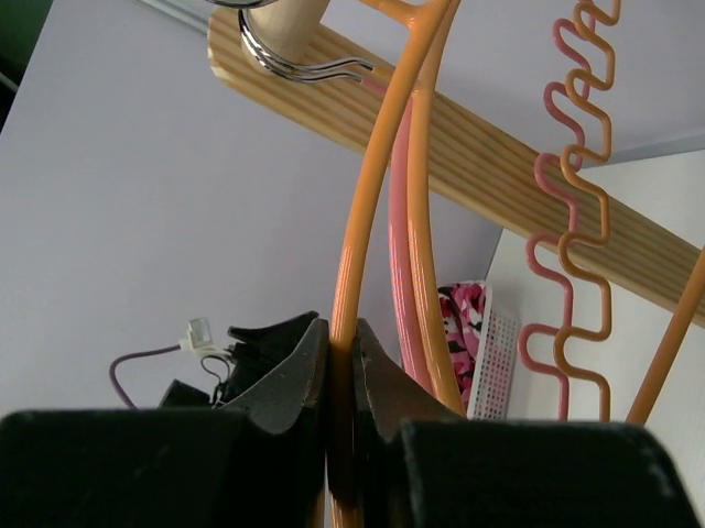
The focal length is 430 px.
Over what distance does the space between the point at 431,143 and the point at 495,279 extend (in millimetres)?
714

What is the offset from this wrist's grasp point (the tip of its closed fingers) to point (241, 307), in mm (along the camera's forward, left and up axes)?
(687, 210, -57)

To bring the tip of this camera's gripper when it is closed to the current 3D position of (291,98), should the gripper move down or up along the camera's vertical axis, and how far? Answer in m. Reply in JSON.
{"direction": "up", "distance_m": 0.099}

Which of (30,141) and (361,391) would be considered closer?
(361,391)

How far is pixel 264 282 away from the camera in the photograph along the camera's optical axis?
0.846 m

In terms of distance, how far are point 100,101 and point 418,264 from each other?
0.789 meters

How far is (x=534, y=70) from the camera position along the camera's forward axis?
1.958ft

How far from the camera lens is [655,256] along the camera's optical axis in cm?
28.2

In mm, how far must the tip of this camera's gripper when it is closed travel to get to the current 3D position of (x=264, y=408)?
74

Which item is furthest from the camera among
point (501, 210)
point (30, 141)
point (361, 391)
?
point (30, 141)

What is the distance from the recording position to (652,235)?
0.280 meters

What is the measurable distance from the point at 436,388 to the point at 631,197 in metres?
0.669

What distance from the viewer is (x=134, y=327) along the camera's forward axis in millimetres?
777

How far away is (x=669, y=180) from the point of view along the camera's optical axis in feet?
1.982

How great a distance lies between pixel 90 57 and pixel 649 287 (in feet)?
2.793

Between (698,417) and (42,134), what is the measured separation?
1004 millimetres

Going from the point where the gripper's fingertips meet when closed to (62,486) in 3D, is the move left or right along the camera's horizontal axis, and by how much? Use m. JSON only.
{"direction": "left", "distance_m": 0.017}

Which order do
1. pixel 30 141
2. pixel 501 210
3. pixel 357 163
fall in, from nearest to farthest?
pixel 501 210
pixel 30 141
pixel 357 163

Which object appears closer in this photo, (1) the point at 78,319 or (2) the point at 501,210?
(2) the point at 501,210

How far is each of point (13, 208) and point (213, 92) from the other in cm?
38.4

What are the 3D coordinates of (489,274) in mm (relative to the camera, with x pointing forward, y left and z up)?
(910, -290, -14)

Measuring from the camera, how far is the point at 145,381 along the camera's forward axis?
786 mm

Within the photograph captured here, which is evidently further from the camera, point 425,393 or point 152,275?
point 152,275

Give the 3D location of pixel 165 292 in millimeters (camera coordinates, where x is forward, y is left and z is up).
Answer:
(788, 342, -45)

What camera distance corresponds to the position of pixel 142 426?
0.110 ft

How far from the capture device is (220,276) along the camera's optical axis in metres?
0.817

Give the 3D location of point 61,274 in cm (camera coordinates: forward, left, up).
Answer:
(73.2, 49.9, -1.2)
